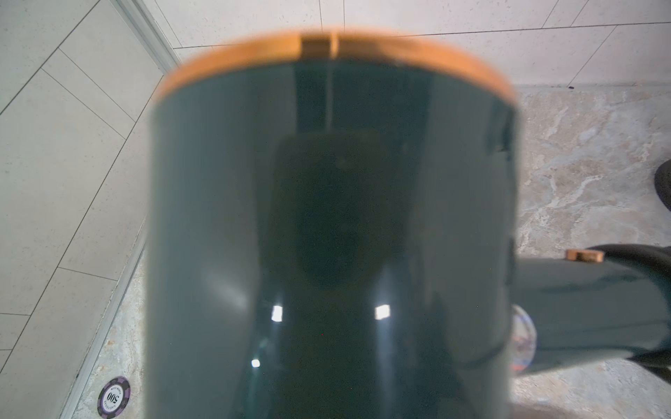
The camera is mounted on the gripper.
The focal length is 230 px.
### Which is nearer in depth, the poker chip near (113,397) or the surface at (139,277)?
poker chip near (113,397)

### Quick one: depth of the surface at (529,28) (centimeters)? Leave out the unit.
37.1

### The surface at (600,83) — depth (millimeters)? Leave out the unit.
375

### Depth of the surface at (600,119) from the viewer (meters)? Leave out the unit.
0.351

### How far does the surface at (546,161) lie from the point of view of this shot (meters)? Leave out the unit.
0.334

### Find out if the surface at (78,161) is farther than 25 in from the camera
no

